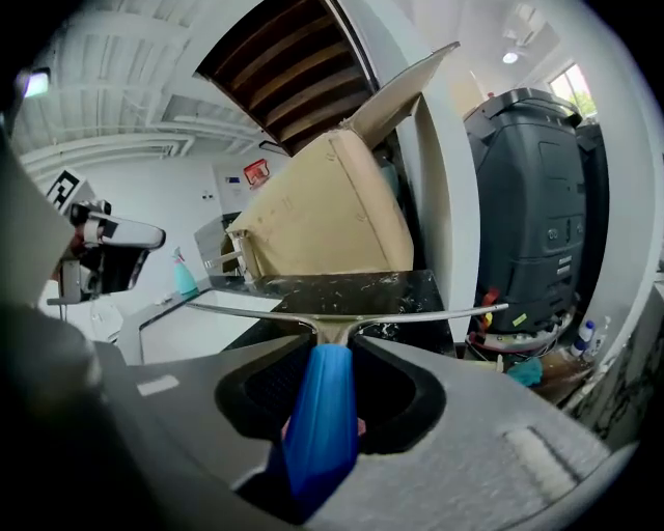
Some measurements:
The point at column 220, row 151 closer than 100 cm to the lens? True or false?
false
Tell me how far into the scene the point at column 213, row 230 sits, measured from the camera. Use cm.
77 cm or so.
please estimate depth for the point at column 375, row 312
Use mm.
212 mm.
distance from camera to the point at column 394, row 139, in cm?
It's roughly 160 cm from the lens.
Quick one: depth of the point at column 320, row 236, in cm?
The point at column 320, row 236 sits about 35 cm away.
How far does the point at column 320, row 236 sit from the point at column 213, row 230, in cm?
~80 cm
